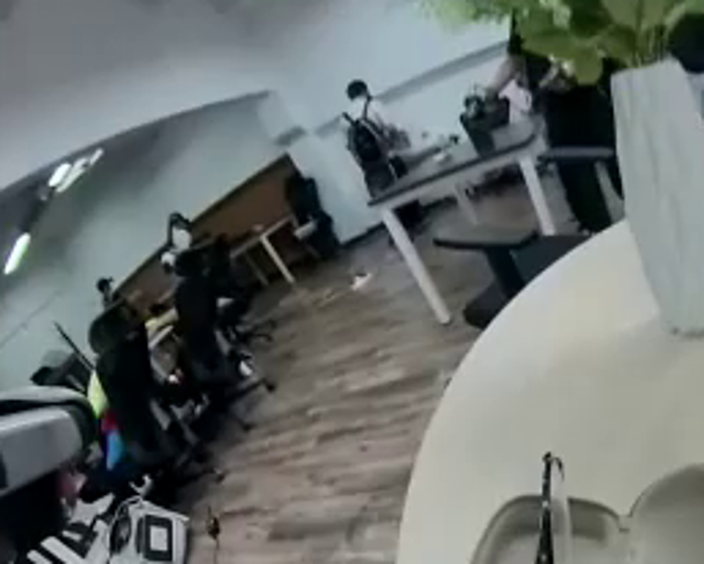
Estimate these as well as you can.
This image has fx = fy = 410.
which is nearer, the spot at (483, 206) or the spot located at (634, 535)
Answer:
the spot located at (634, 535)
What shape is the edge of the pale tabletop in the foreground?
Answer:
The edge of the pale tabletop is curved.
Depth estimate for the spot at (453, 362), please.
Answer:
185 centimetres
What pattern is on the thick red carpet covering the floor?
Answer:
There's no red carpet; the floor is brownish-grey wood planks.
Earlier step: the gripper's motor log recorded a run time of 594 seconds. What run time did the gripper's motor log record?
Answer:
594 seconds
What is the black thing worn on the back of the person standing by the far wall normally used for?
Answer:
It is normally used for carrying belongings.
